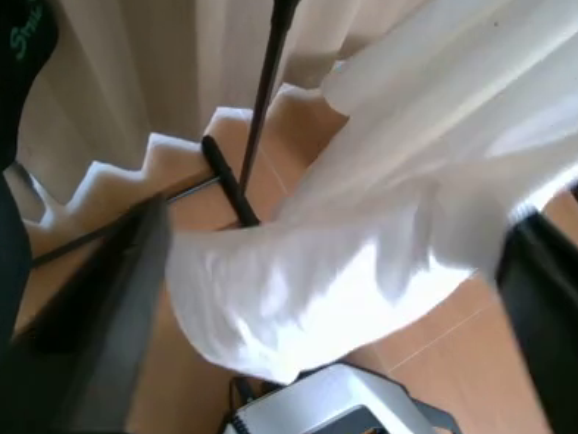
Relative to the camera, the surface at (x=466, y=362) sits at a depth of 136.8 centimeters.
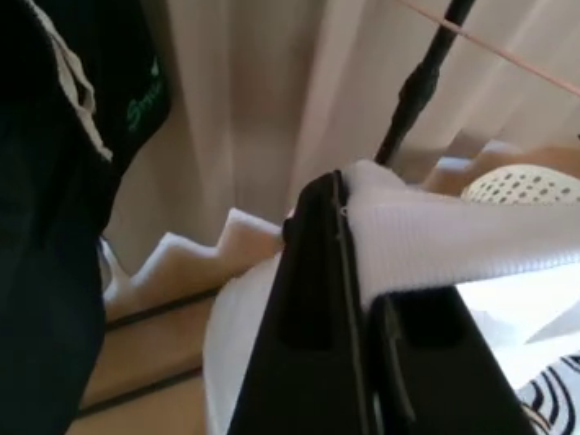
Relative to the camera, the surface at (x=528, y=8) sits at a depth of 88.7 centimeters.
